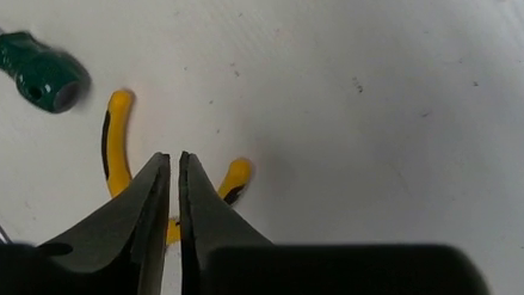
In 3D, how far are the fingertips from the stubby green-handled screwdriver at (49, 78) in metres? Answer: 0.143
